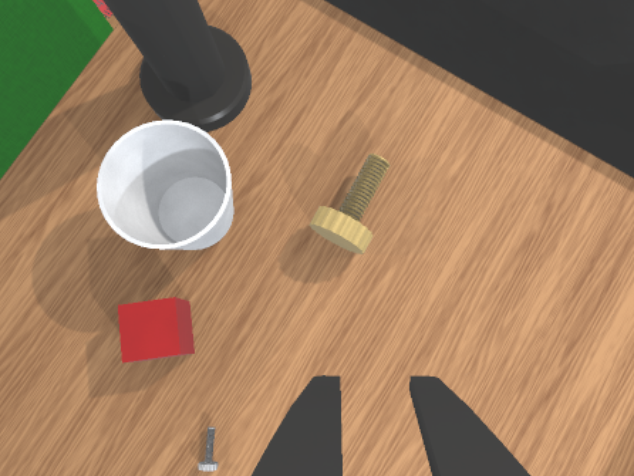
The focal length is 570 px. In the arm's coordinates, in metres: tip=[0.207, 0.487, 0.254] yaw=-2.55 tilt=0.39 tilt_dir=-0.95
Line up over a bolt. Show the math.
Bolt: at (346, 220)
Spot straight below the gripper: (349, 356)
Gap right in the picture ~ -0.004 m
Gap up in the picture ~ 0.099 m
Picture right, in the arm's axes = (cos(yaw), sin(yaw)) = (cos(-2.55), sin(-2.55)) = (-0.830, -0.558)
Picture up, in the arm's axes = (-sin(yaw), cos(yaw)) = (0.558, -0.830)
Move = gap right * picture right + gap up * picture up = -0.004 * (-0.830, -0.558) + 0.099 * (0.558, -0.830) = (0.059, -0.080) m
Target = tip + move = (0.207, 0.487) + (0.059, -0.080) = (0.266, 0.407) m
Length of the move = sqrt(0.059**2 + (-0.080)**2) = 0.099 m
Lined up to begin with (within 0.02 m)? 0.099 >= 0.02, so no
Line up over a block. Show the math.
Block: at (155, 330)
Spot straight below the gripper: (349, 356)
Gap right in the picture ~ -0.140 m
Gap up in the picture ~ 0.017 m
Picture right, in the arm's axes = (cos(yaw), sin(yaw)) = (cos(-2.55), sin(-2.55)) = (-0.830, -0.558)
Picture up, in the arm's axes = (-sin(yaw), cos(yaw)) = (0.558, -0.830)
Move = gap right * picture right + gap up * picture up = -0.140 * (-0.830, -0.558) + 0.017 * (0.558, -0.830) = (0.126, 0.064) m
Target = tip + move = (0.207, 0.487) + (0.126, 0.064) = (0.333, 0.551) m
Length of the move = sqrt(0.126**2 + 0.064**2) = 0.141 m
Lined up to begin with (within 0.02 m)? 0.141 >= 0.02, so no
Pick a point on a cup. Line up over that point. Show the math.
Cup: at (167, 186)
Spot straight below the gripper: (349, 356)
Gap right in the picture ~ -0.150 m
Gap up in the picture ~ 0.134 m
Picture right, in the arm's axes = (cos(yaw), sin(yaw)) = (cos(-2.55), sin(-2.55)) = (-0.830, -0.558)
Picture up, in the arm's axes = (-sin(yaw), cos(yaw)) = (0.558, -0.830)
Move = gap right * picture right + gap up * picture up = -0.150 * (-0.830, -0.558) + 0.134 * (0.558, -0.830) = (0.199, -0.028) m
Target = tip + move = (0.207, 0.487) + (0.199, -0.028) = (0.406, 0.459) m
Length of the move = sqrt(0.199**2 + (-0.028)**2) = 0.201 m
Lined up to begin with (within 0.02 m)? 0.201 >= 0.02, so no
